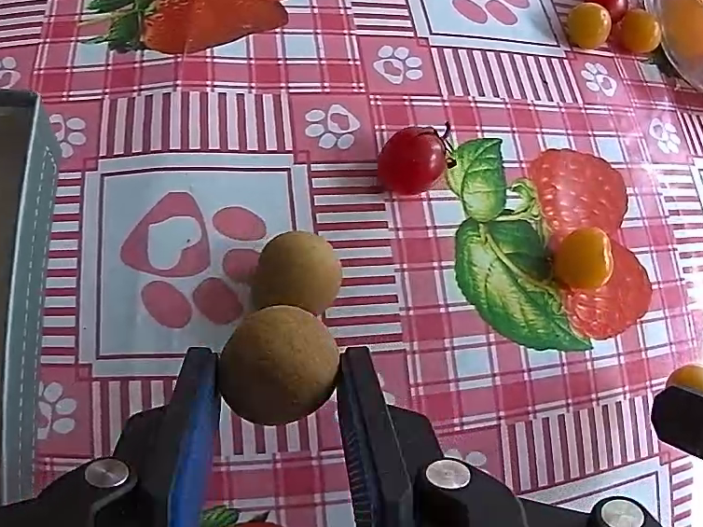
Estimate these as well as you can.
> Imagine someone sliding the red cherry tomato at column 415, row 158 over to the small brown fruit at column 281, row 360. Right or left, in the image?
left
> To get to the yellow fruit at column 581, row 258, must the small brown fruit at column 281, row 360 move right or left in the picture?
right
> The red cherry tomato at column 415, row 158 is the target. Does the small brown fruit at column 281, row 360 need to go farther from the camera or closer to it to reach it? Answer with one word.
farther
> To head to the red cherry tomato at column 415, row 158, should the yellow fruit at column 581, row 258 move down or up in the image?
up
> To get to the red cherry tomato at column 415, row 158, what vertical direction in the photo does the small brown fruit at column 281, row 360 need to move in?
up
